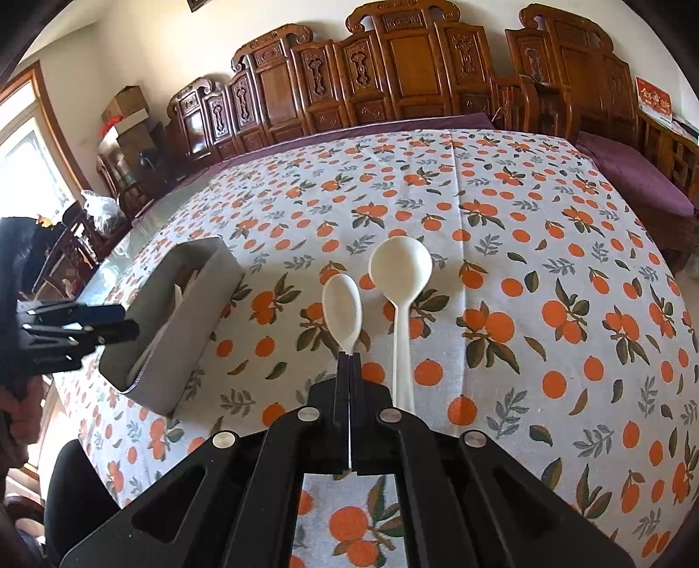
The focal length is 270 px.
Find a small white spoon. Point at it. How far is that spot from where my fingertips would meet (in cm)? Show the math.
Where the fingertips would meet: pixel (350, 369), depth ≈ 12.9 cm
Small white spoon: pixel (340, 292), depth ≈ 23.0 cm
Ahead = object depth - fingertip depth = 23.0 - 12.9 = 10.1 cm
Right of the fingertips ≈ -0.7 cm
Down from the fingertips ≈ -3.8 cm
Straight-line distance = √(ahead² + right² + down²) = √(10.1² + (-0.7)² + (-3.8)²) = 10.8 cm
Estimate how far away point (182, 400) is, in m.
0.214
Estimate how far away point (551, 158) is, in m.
0.340
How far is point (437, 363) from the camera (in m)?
0.183
